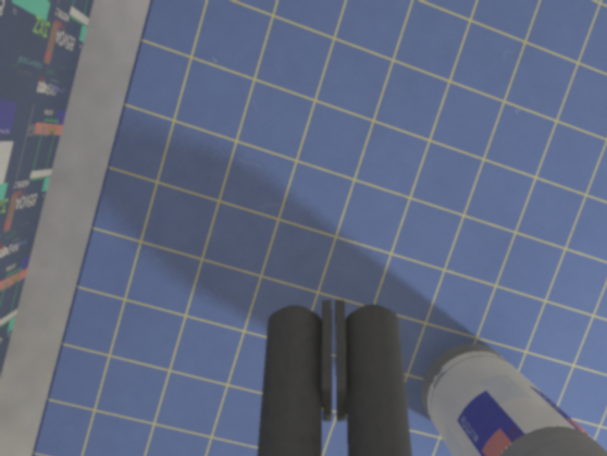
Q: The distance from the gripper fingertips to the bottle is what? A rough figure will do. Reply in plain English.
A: Measured from the fingertips, the bottle is 19 cm away.
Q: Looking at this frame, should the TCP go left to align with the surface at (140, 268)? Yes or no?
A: yes
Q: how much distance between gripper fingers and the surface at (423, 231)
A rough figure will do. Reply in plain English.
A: From the end effector fingertips to the surface at (423, 231) it is 27 cm.
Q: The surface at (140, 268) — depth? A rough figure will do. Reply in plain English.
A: From where the picture was taken, the surface at (140, 268) is about 35 cm away.
